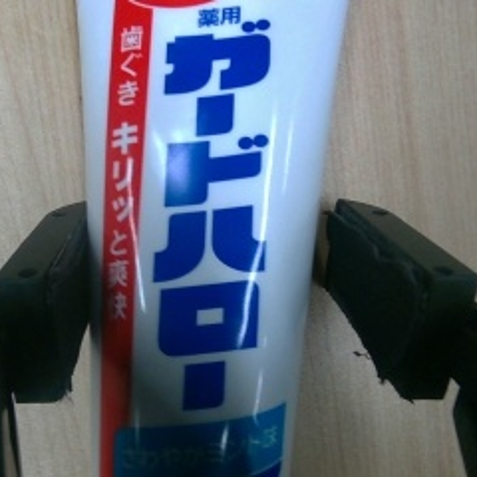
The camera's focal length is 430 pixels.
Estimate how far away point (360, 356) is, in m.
0.109
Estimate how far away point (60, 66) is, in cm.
10.1
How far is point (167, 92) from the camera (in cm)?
7.6
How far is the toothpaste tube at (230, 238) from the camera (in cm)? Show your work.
True span: about 3.9 cm
Opposite edges: (92, 238), (313, 238)
Apparent span = 313 - 92 = 221 px
Distance = focal length * true span / apparent span = 430 * 3.9 / 221 = 7.6 cm
